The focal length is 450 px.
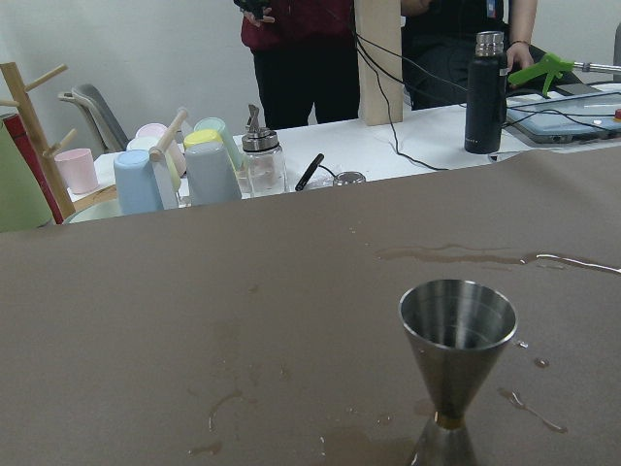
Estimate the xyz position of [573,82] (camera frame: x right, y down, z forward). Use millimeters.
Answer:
(741, -433, 1268)

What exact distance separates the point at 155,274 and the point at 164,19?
2.044 metres

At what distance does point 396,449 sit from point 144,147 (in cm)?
56.4

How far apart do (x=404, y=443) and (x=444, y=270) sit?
18.4cm

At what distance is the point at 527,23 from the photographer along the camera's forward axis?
1.433 metres

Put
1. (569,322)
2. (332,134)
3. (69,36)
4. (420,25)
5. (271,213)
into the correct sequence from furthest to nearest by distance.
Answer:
(69,36), (420,25), (332,134), (271,213), (569,322)

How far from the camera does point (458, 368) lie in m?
0.177

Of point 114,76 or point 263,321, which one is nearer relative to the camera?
point 263,321

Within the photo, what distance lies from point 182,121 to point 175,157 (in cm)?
6.4

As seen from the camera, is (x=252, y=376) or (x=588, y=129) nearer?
(x=252, y=376)

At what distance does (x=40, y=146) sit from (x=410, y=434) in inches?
30.46

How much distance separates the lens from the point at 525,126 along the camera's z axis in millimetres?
961

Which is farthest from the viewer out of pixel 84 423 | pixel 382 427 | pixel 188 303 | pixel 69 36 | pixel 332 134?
pixel 69 36

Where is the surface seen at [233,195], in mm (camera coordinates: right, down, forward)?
(-112, -58, 651)

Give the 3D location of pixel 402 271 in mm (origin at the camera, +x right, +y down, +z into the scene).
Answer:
(84, 33, 416)

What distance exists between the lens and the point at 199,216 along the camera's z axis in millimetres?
567

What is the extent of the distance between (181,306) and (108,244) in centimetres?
18.2

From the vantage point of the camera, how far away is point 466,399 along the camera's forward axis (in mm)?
198

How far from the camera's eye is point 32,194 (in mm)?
634

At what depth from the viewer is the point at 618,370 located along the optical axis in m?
0.293

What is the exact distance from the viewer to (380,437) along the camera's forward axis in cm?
27.0

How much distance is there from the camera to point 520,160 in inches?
23.23
